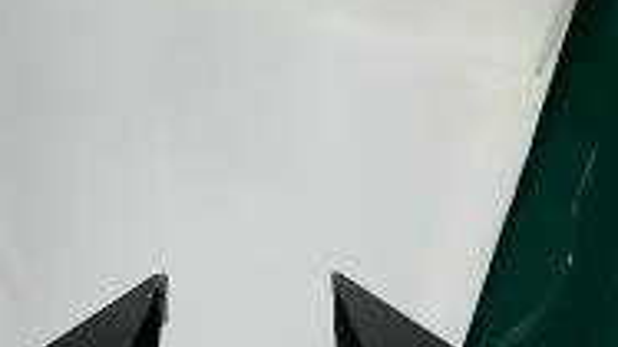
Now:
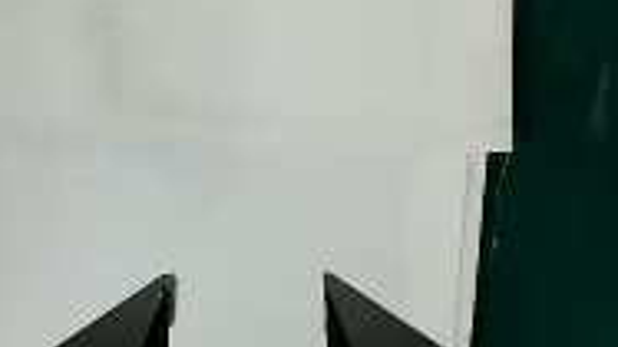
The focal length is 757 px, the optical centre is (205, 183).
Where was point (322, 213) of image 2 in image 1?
hidden
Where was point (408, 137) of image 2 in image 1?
[453, 285]
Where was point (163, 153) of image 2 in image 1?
[218, 270]
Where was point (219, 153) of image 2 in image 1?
[271, 277]
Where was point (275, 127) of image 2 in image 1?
[326, 260]
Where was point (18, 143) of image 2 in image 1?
[82, 245]
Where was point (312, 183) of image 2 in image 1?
hidden
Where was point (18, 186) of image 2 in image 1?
[80, 283]
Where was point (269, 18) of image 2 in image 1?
[325, 161]
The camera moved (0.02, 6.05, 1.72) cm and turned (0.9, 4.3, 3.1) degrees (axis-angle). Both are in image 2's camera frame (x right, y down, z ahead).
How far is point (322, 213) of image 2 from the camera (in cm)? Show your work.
Same point in image 1: hidden, so can't triangulate
Depth by eye ≈ 32.3 cm
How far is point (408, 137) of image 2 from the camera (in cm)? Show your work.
Same point in image 1: (453, 285)
Lens distortion: small
With the camera's turn undone = (453, 285) rotated by (-0.9, -4.3, -3.1) degrees = (397, 283)
Parallax in y = 283 − 137 = 146 px
Pixels from centre = 283 − 183 = 100 px
Depth = (focal length × move down − pixels from centre × move ahead) ÷ parallax = (757 × 6.05 − 100 × 1.72) ÷ 146 = (4579.85 − 172) ÷ 146 = 4407.85 ÷ 146 = 30.2 cm
